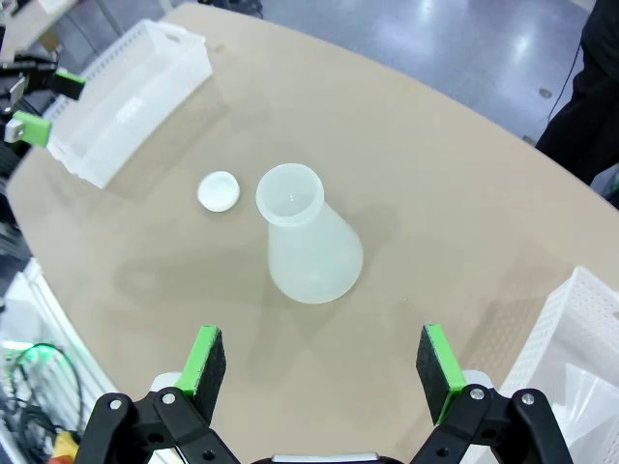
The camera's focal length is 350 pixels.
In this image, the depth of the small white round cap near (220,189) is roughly 0.442 m.
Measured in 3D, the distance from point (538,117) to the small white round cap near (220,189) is 1.656 m.
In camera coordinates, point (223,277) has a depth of 0.406 m.
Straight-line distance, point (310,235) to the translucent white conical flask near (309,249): 0.022 m.
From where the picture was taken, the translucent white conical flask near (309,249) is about 0.280 m away.
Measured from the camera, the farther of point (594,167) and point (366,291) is point (594,167).
